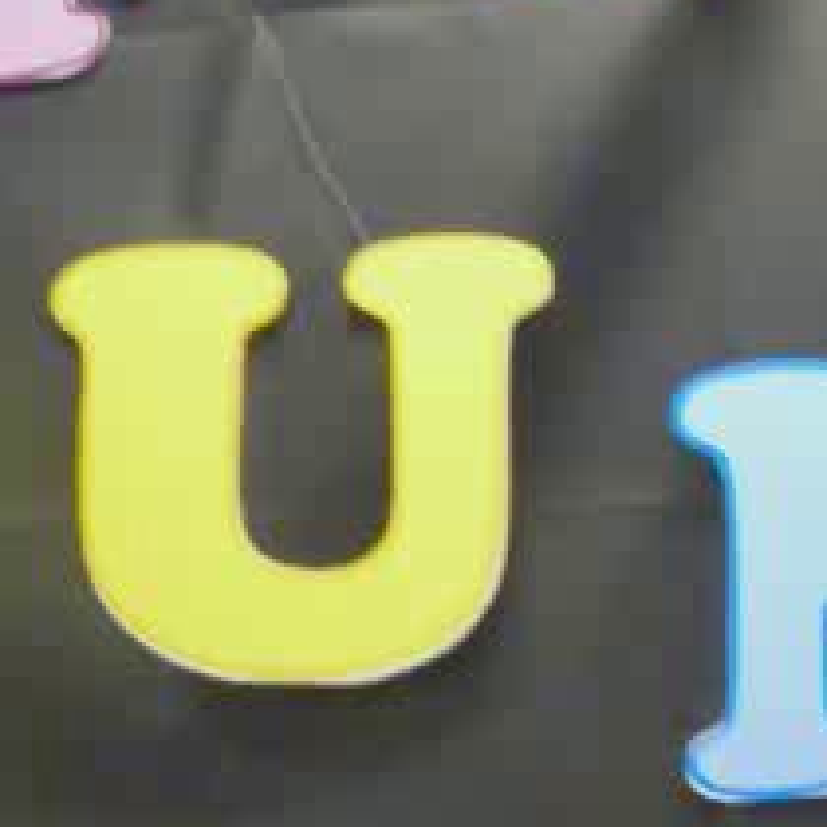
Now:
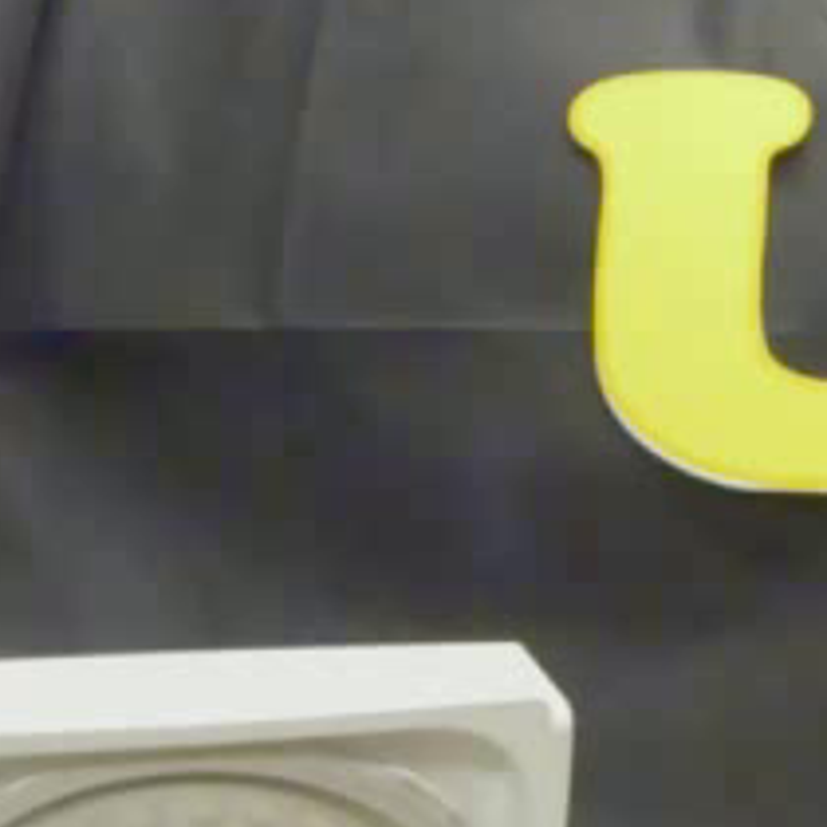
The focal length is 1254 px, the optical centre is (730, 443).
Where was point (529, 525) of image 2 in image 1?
[41, 718]
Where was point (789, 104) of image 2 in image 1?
[263, 276]
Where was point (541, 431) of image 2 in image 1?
[43, 623]
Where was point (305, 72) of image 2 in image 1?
out of view
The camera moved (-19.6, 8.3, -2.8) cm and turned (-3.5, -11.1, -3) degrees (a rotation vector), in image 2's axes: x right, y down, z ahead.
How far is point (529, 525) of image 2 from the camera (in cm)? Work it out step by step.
Same point in image 1: (41, 718)
Lens distortion: too large to triangulate
Depth by eye ≈ 91.0 cm
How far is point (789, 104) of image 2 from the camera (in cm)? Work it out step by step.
Same point in image 1: (263, 276)
Lens distortion: too large to triangulate
Depth by eye ≈ 90.5 cm
